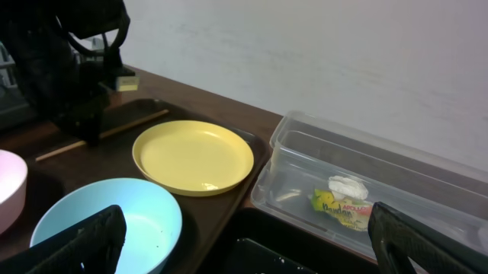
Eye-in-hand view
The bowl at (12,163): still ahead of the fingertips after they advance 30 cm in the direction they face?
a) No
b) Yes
a
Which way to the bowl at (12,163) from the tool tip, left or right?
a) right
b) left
b
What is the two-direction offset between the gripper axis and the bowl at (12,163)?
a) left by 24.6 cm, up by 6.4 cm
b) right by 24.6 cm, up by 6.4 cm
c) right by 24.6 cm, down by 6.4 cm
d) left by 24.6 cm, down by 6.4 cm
d
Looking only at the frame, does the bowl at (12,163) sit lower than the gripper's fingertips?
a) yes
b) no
b
